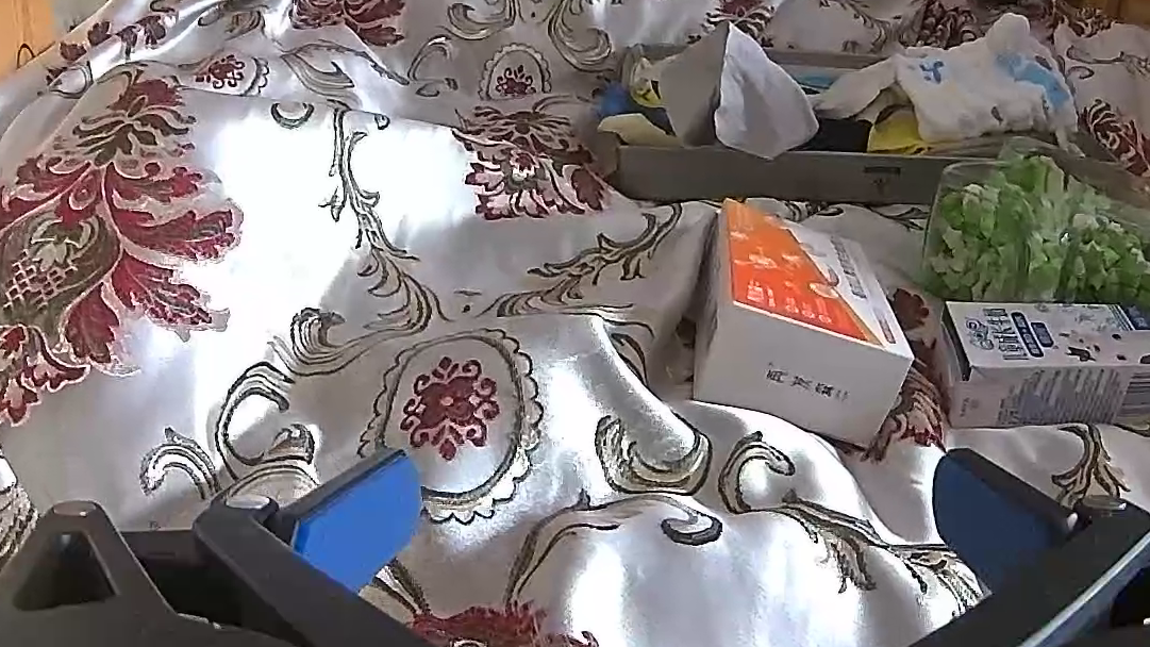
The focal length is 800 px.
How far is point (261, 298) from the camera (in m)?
0.293
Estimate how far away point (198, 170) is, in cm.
29.2
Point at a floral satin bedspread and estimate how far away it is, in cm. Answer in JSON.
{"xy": [296, 213], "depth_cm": 33.7}
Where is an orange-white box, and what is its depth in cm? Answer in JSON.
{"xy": [796, 319], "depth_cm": 30.0}
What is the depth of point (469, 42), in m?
0.662
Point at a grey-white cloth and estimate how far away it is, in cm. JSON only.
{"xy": [753, 96], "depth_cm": 47.3}
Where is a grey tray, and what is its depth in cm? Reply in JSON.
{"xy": [753, 176], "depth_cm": 49.7}
